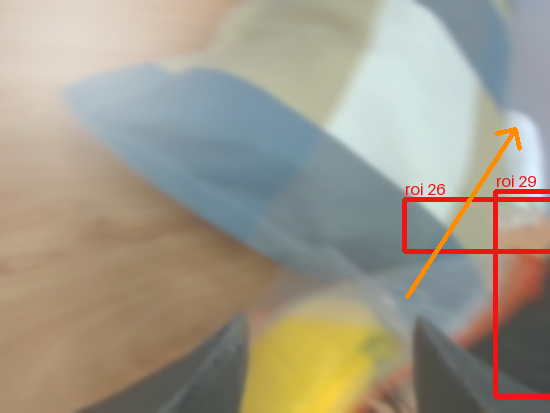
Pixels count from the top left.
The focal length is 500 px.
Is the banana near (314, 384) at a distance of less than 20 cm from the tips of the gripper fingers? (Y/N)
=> Y
